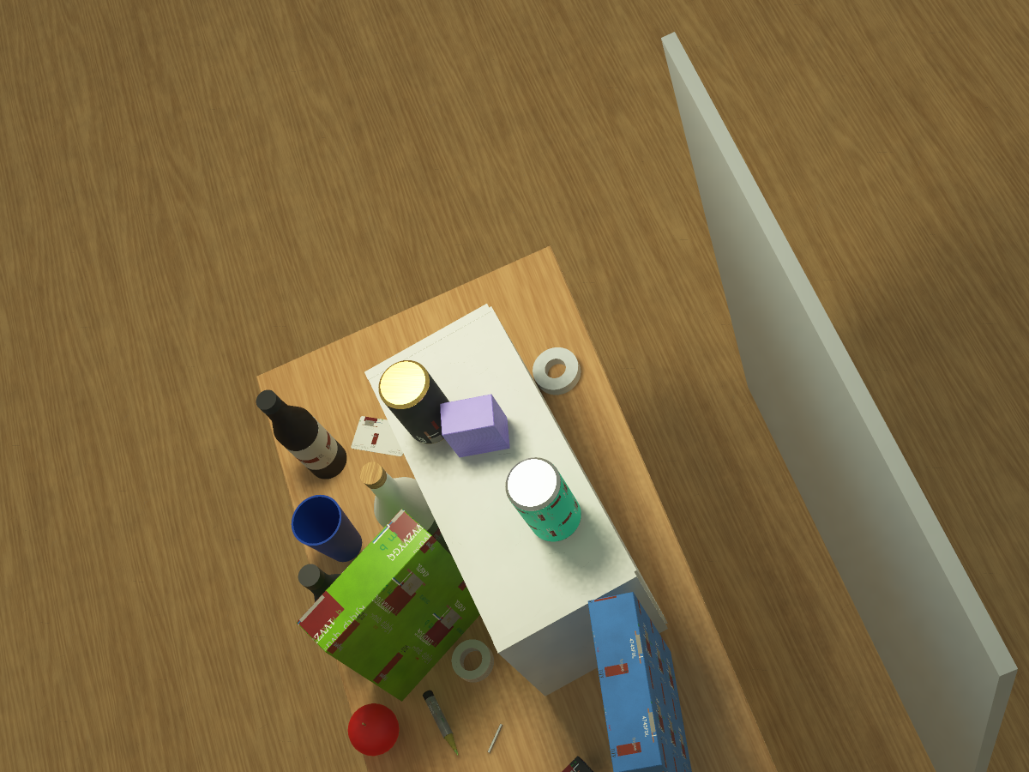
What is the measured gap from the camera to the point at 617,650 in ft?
5.109

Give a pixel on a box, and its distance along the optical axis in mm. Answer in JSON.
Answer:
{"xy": [394, 608], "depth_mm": 1715}

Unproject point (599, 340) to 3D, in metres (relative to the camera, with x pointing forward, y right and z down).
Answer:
(2.971, 0.185, -0.097)

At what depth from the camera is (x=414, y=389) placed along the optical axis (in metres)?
1.675

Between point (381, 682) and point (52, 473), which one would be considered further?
point (52, 473)

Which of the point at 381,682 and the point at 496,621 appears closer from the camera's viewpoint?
the point at 496,621

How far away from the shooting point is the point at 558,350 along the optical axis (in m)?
2.043

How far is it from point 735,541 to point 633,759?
4.099 ft

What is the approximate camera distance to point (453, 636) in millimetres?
1898

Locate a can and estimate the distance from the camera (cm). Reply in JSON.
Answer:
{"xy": [543, 499], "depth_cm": 157.2}

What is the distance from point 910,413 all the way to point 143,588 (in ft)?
5.471

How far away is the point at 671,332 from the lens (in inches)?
115.57

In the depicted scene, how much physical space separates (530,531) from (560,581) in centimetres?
7.6

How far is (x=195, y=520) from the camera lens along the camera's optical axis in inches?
119.74

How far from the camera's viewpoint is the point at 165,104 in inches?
141.10

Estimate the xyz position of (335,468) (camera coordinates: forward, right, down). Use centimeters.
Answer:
(205.7, -26.8, 12.4)

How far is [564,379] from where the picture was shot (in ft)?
6.629

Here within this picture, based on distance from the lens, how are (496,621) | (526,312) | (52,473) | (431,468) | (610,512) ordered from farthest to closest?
(52,473)
(526,312)
(610,512)
(431,468)
(496,621)

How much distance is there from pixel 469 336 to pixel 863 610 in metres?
1.061
